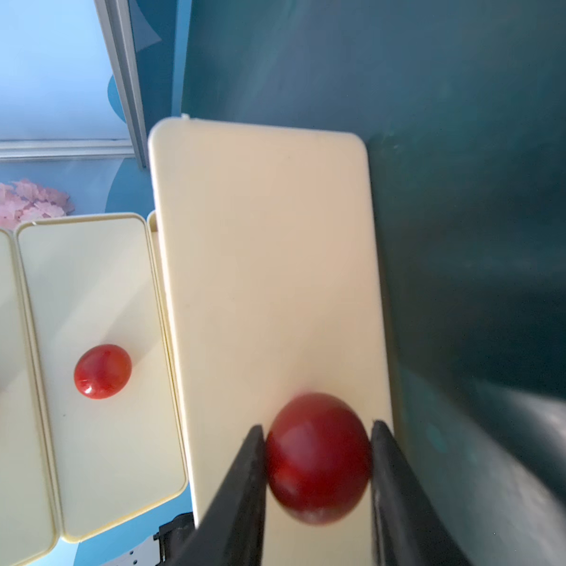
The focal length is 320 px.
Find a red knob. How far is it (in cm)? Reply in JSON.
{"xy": [317, 460], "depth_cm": 7.4}
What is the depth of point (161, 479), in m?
0.218
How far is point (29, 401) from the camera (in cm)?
19.1
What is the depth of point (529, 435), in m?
0.069
